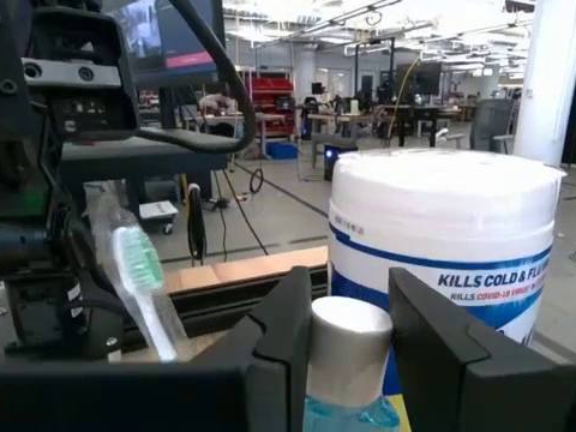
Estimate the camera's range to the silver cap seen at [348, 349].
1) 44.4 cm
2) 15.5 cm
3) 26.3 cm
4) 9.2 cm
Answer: 4
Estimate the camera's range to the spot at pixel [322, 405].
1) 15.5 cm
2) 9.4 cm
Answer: 2
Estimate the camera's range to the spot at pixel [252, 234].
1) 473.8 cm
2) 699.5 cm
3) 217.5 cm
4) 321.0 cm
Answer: 4
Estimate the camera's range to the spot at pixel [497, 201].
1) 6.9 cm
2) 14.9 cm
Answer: 2
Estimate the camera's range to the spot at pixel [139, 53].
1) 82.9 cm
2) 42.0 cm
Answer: 1
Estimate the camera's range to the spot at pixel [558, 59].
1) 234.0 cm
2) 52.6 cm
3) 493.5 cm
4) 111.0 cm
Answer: 3
